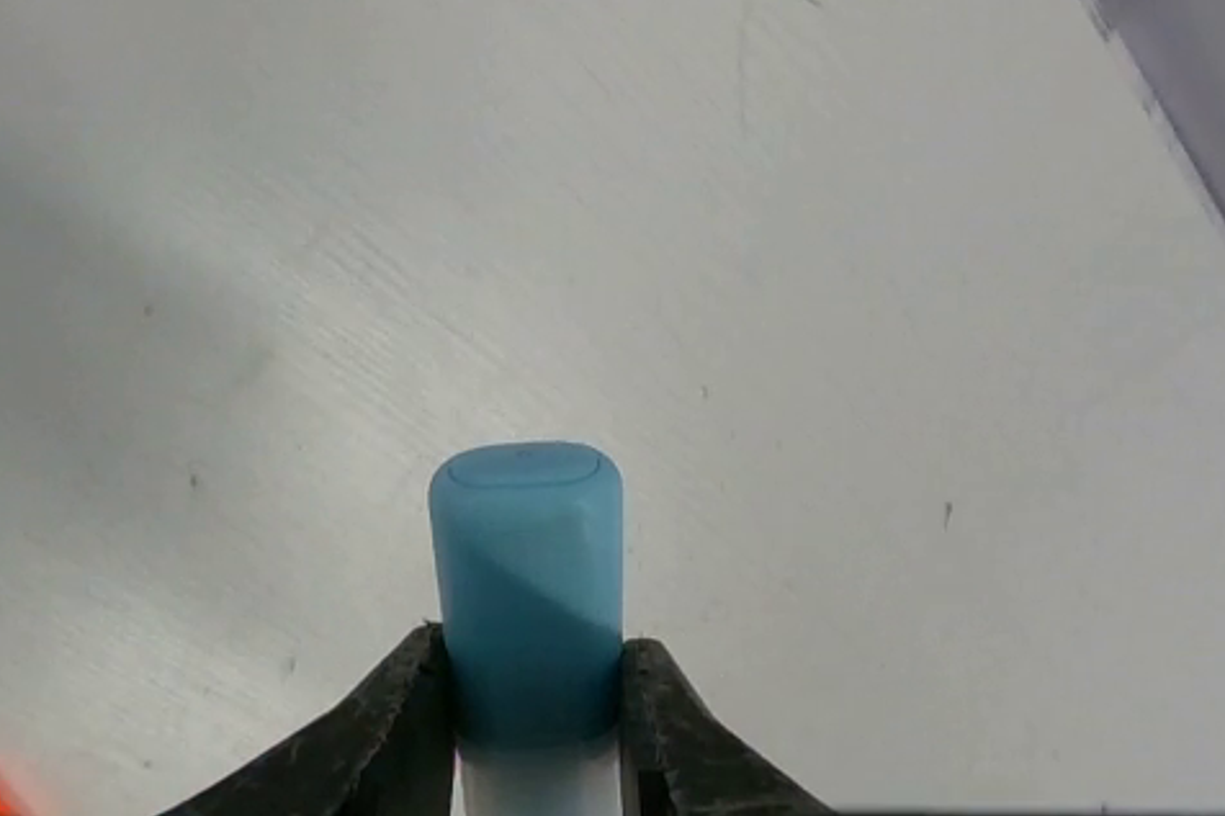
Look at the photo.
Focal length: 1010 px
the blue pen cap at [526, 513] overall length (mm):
42
